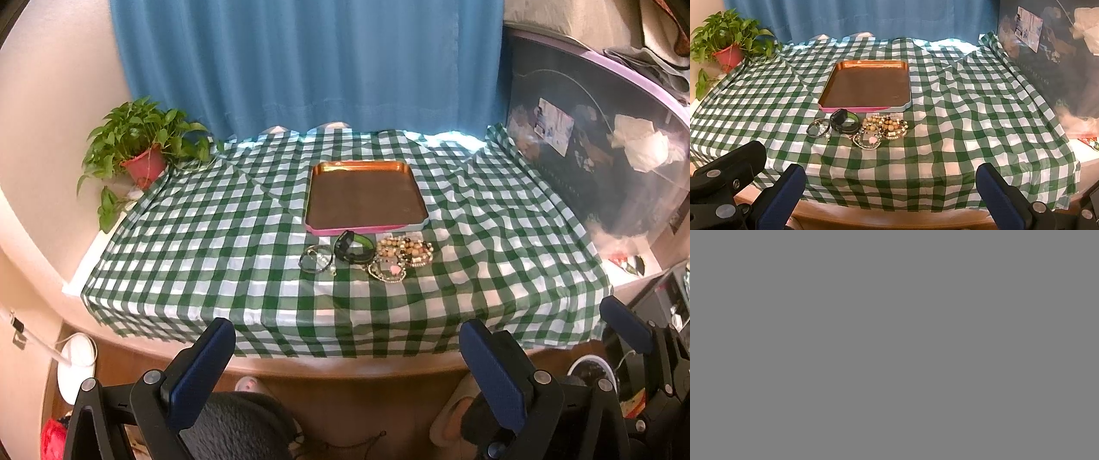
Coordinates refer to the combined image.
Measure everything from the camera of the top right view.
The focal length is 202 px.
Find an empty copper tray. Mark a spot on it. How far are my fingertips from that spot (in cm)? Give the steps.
Where the fingertips would meet: at (892, 161), depth ≈ 12.9 cm
Empty copper tray: at (870, 64), depth ≈ 69.9 cm
Ahead = object depth - fingertip depth = 69.9 - 12.9 = 57.0 cm
Right of the fingertips ≈ -7.2 cm
Down from the fingertips ≈ -18.1 cm
Distance = √(ahead² + right² + down²) = √(57.0² + (-7.2)² + (-18.1)²) = 60.2 cm
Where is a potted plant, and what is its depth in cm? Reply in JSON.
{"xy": [726, 44], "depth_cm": 64.0}
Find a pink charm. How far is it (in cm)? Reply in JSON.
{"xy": [870, 139], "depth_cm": 44.3}
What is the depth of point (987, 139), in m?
0.430
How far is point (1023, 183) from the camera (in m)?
0.352
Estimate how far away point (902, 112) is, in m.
0.511
